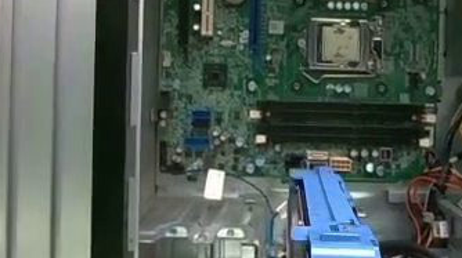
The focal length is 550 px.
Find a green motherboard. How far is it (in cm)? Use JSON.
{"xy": [299, 51], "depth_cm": 48.0}
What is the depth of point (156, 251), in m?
0.494
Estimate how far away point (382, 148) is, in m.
0.479
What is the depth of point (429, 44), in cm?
48.6
